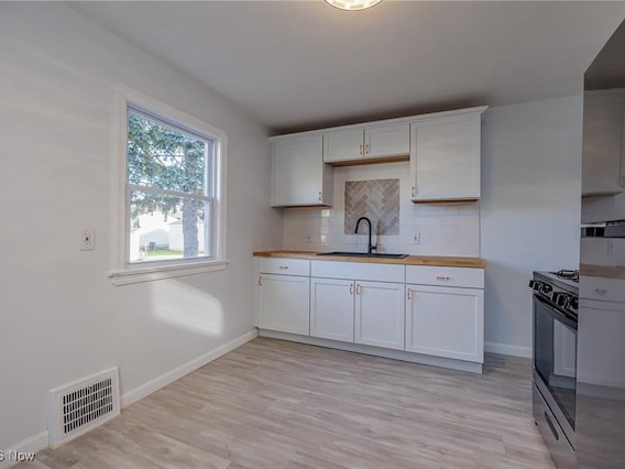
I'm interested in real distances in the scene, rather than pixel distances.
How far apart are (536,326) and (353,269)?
1.50 metres

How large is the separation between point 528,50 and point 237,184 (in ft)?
8.58

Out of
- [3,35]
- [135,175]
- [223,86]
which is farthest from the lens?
[223,86]

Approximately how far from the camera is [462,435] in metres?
1.65

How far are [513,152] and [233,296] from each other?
3.12 meters

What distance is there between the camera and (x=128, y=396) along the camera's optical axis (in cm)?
204

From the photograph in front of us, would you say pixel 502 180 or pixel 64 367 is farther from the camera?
pixel 502 180

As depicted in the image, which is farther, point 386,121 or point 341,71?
point 386,121

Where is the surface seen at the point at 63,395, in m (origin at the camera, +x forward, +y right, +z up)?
(1.70, -1.39, -0.90)

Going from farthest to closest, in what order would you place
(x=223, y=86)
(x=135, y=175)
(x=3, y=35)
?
1. (x=223, y=86)
2. (x=135, y=175)
3. (x=3, y=35)

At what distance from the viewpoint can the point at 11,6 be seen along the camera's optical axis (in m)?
1.52

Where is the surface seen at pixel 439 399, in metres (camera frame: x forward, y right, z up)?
(2.04, 0.91, -1.17)

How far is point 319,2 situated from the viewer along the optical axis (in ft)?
5.25

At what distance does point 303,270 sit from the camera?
3.07 meters

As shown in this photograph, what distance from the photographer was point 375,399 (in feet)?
6.75

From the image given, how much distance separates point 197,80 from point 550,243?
3.49 meters

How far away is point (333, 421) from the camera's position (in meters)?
1.82

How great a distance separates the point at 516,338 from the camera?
2753 mm

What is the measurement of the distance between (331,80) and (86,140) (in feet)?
5.79

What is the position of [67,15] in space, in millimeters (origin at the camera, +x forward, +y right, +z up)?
(1722, -1382, 1237)

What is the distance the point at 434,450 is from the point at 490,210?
2.23 metres

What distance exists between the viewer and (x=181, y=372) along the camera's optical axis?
242 centimetres
